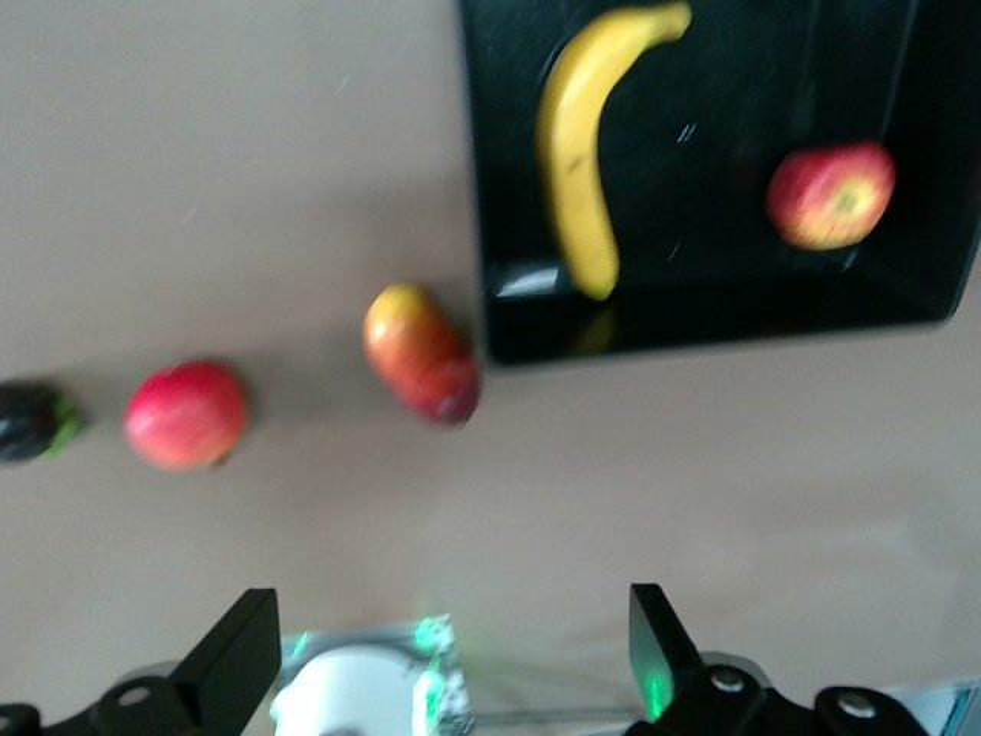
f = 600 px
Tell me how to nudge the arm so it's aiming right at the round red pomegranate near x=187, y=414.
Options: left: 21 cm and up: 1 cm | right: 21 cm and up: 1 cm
left: 21 cm and up: 1 cm
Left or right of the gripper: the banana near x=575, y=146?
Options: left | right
right
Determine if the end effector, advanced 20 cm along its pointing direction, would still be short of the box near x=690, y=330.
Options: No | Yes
Yes
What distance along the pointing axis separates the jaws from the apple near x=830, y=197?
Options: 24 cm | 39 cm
24 cm
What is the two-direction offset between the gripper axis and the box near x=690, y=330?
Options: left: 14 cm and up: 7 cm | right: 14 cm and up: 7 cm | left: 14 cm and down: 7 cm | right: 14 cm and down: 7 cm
right: 14 cm and up: 7 cm
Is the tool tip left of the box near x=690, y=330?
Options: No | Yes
Yes
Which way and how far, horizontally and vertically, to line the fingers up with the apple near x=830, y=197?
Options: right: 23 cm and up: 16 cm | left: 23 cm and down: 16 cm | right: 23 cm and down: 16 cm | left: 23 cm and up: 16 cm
right: 23 cm and up: 16 cm
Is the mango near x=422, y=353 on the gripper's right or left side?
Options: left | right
left
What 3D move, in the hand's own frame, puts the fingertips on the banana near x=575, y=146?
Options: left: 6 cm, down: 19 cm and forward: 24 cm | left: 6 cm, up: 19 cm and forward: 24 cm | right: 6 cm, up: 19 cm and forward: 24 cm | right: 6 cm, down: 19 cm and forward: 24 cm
right: 6 cm, up: 19 cm and forward: 24 cm
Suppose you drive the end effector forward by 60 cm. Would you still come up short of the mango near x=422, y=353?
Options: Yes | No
No
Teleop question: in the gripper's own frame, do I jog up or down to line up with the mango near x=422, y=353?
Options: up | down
up
